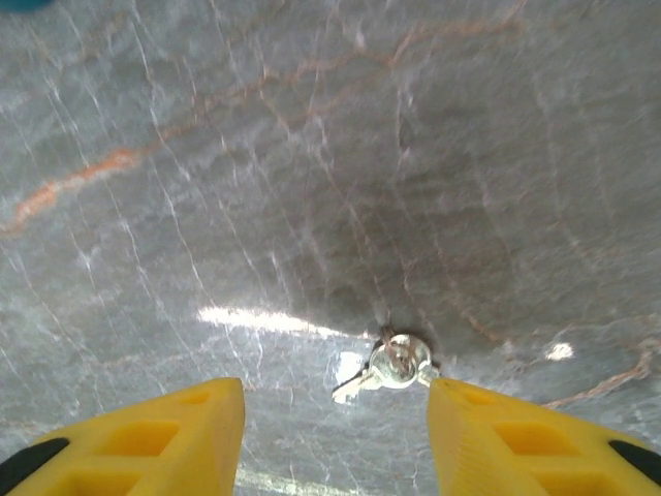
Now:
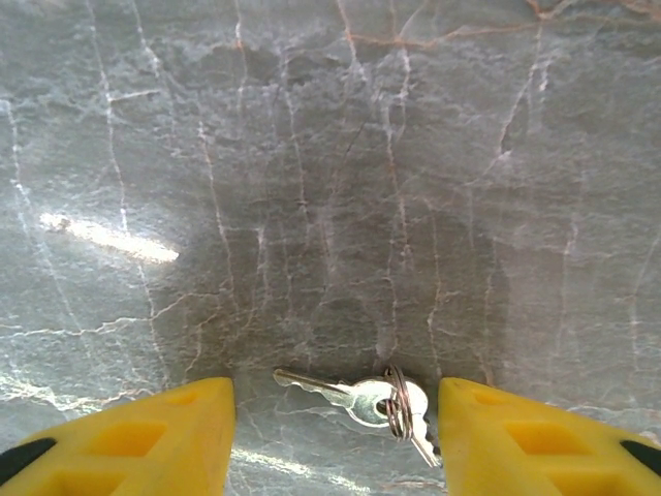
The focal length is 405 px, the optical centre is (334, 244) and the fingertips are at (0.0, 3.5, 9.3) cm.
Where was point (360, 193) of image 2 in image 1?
[323, 211]
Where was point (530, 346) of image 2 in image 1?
[495, 286]
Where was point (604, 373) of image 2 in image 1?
[574, 293]
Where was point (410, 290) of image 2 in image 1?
[382, 267]
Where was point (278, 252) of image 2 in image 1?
[287, 266]
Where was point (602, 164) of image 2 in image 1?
[478, 134]
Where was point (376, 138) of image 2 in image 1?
[319, 173]
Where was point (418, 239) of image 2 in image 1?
[372, 229]
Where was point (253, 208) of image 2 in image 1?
[263, 242]
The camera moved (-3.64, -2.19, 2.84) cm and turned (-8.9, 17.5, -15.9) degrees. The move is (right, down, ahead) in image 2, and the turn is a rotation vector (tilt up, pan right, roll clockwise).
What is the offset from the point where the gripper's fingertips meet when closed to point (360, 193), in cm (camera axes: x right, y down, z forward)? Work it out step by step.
In image 1: (323, 211)
Lens distortion: small
Without the rotation = (323, 211) rotated by (8.9, -17.5, 15.9) degrees = (213, 123)
Disparity in x = 213 − 360 = -147 px
Pixels from centre = 213 − 334 = -121 px
Depth = (focal length × move right − pixels from centre × move ahead) ÷ disparity = (405 × (-3.64) − (-121) × 2.84) ÷ (-147) = (-1474.2 − (-343.64)) ÷ (-147) = -1130.56 ÷ (-147) = 7.7 cm
Right of the camera = (x − centre x) × depth ÷ focal length = (360 − 334) × 7.7 ÷ 405 = 0.5 cm
Down from the camera = (y − centre y) × depth ÷ focal length = (193 − 244) × 7.7 ÷ 405 = -1.0 cm
Offset = (right, down, depth) − fingertips = (0.5, -1.0, 7.7) − (0.0, 3.5, 9.3) = (0.5, -4.5, -1.6) cm
If I closed now, would that point be between the fingertips? no
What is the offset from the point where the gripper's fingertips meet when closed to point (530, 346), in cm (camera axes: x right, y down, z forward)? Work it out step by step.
In image 1: (495, 286)
Lens distortion: small
Without the rotation = (495, 286) rotated by (8.9, -17.5, 15.9) degrees = (356, 245)
Disparity in x = 356 − 530 = -174 px
Pixels from centre = 356 − 334 = 22 px
Depth = (focal length × move right − pixels from centre × move ahead) ÷ disparity = (405 × (-3.64) − 22 × 2.84) ÷ (-174) = (-1474.2 − 62.48) ÷ (-174) = -1536.68 ÷ (-174) = 8.8 cm
Right of the camera = (x − centre x) × depth ÷ focal length = (530 − 334) × 8.8 ÷ 405 = 4.3 cm
Down from the camera = (y − centre y) × depth ÷ focal length = (346 − 244) × 8.8 ÷ 405 = 2.2 cm
Offset = (right, down, depth) − fingertips = (4.3, 2.2, 8.8) − (0.0, 3.5, 9.3) = (4.3, -1.3, -0.5) cm
If I closed now, would that point be between the fingertips? maybe
